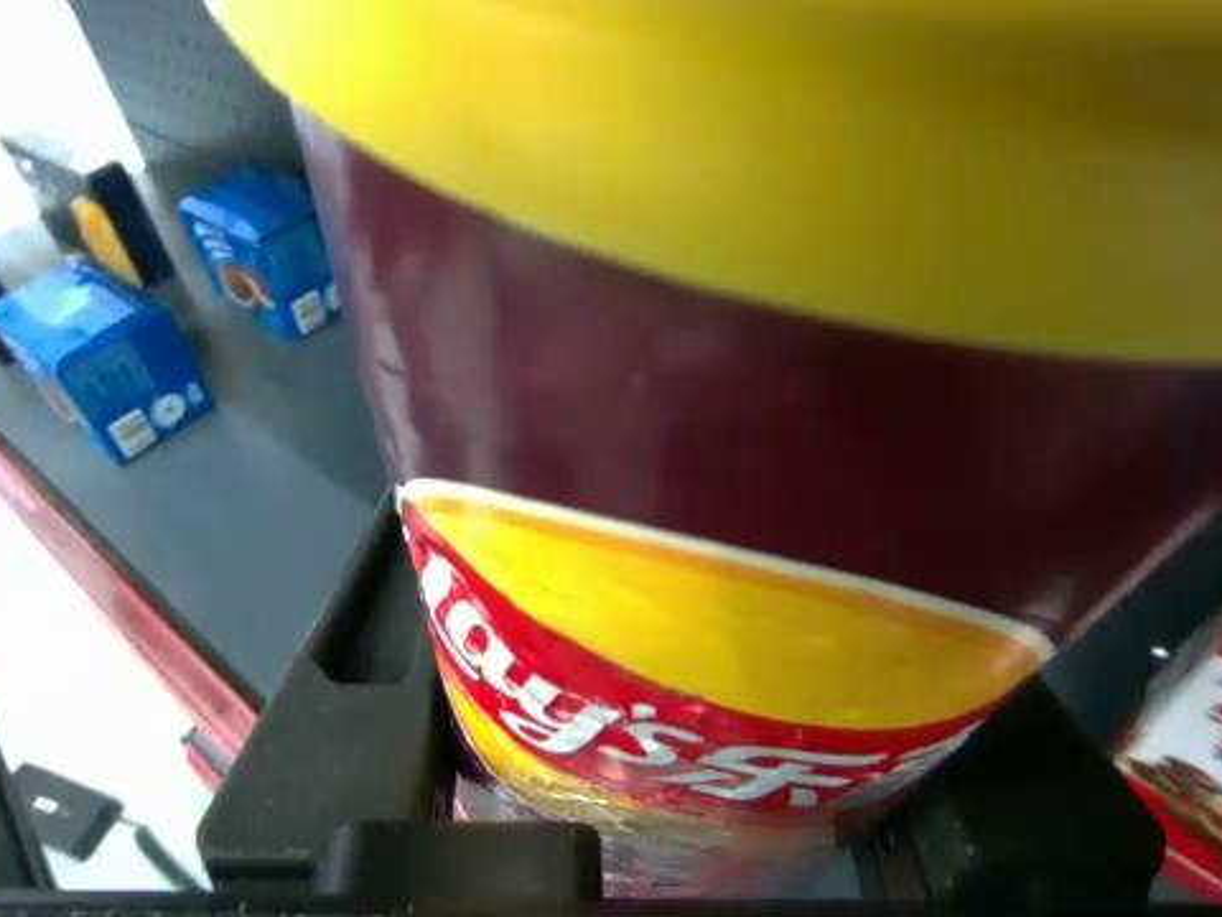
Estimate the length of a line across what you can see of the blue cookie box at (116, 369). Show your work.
Real size ≈ 13.5 cm
Opposite edges: (49, 274), (164, 436)
Size in pixels = √((164 - 49)² + (436 - 274)²) = 199 px
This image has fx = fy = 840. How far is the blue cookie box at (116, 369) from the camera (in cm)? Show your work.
Depth = focal length · real size / size in pixels = 840 · 13.5 / 199 = 57.0 cm
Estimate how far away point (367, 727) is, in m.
0.081
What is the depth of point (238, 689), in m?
0.449
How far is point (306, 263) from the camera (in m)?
0.637
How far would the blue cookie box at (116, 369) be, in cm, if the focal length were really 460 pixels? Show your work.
Depth = focal length · real size / size in pixels = 460 · 13.5 / 199 = 31.2 cm
